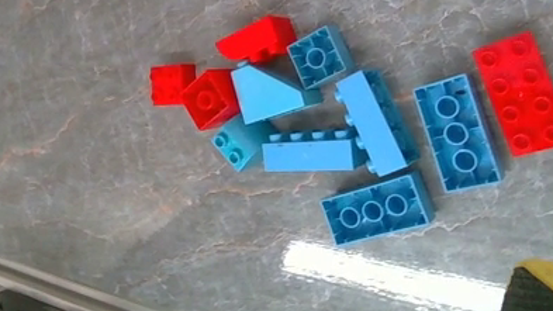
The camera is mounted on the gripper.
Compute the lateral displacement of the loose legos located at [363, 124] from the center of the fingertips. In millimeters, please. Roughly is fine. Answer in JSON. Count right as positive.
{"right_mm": 82}
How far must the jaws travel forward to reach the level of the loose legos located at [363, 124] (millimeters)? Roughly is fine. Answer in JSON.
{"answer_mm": 221}
